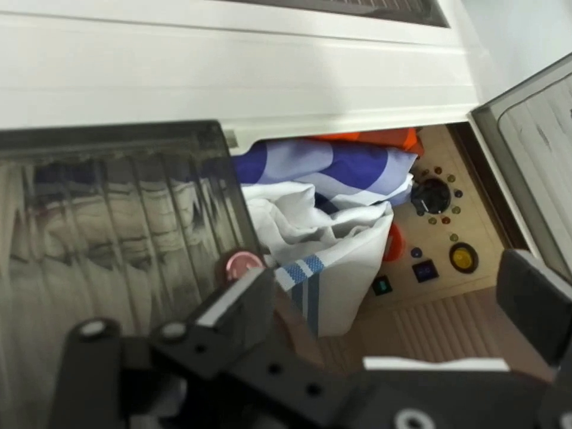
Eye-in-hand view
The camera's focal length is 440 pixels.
Find the knobbed panel. Give the pixel, then the depth in centimetres. Not visible? Then just say 'not visible'.
Answer: x=468, y=208, 29.9 centimeters
